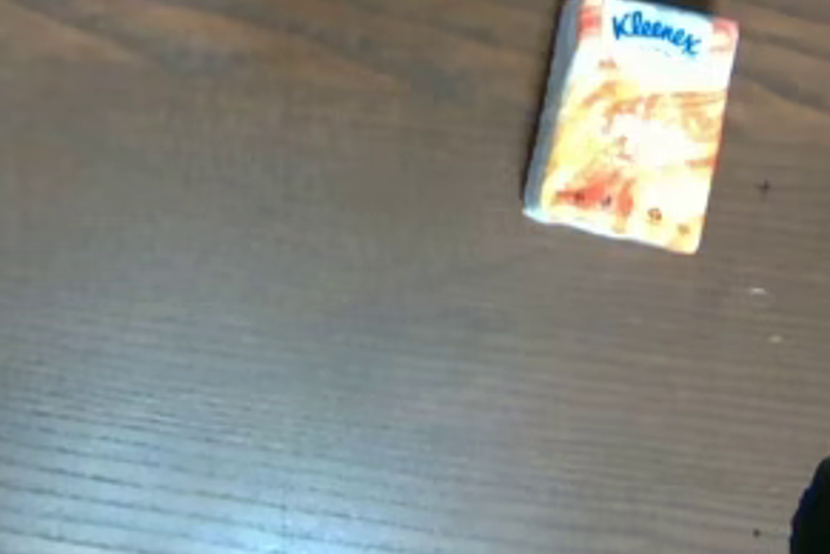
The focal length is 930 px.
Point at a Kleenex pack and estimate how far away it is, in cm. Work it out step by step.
Location: (637, 118)
Endpoints: (608, 236), (655, 3)
Size in the image = sqrt((655 - 608)^2 + (236 - 3)^2) = 238 px
Physical size ≈ 7.3 cm
Distance from the camera = focal length * physical size / size in the image = 930 * 7.3 / 238 = 28.5 cm
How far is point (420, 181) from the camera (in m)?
0.31
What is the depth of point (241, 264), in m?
0.31
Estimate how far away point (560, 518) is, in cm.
31.1
